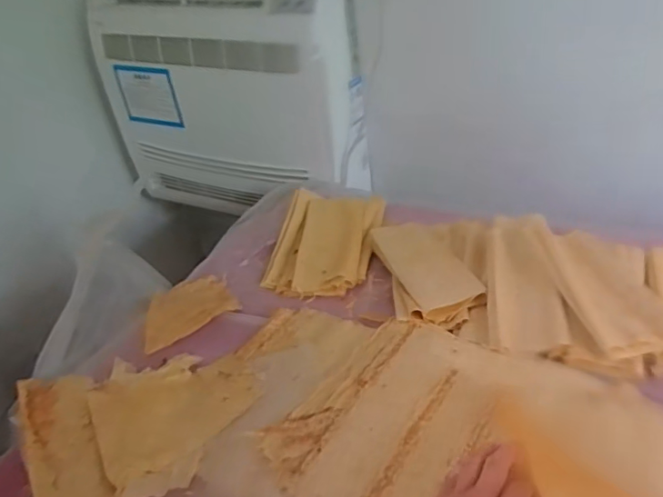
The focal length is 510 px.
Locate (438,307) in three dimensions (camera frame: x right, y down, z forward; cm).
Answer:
(16.1, 8.7, 74.1)

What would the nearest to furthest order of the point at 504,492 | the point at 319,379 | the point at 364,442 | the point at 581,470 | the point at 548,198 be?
the point at 504,492 → the point at 581,470 → the point at 364,442 → the point at 319,379 → the point at 548,198

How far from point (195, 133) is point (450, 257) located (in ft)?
2.65

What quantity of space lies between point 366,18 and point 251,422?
856mm

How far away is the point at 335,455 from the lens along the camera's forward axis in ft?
1.85

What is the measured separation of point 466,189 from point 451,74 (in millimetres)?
275

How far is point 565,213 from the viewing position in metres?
1.15

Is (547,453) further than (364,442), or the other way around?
(364,442)

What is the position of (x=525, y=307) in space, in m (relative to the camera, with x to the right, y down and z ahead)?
(0.288, 0.087, 0.726)

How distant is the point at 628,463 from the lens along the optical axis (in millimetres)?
474

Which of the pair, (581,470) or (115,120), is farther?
(115,120)

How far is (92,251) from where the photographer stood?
2.586 feet

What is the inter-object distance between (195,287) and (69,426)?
280mm

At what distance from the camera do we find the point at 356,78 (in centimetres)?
118.2

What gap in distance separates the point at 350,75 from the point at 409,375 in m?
0.77

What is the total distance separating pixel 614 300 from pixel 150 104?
1.18 meters

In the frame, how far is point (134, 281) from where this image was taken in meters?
0.87

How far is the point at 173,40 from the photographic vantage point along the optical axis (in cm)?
122.1

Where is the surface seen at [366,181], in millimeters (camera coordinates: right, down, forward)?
(96, -177, 1328)

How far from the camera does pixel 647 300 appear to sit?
2.233 feet

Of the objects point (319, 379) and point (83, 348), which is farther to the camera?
point (83, 348)

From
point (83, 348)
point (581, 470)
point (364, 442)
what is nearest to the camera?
point (581, 470)

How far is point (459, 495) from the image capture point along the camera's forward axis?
43.3 cm
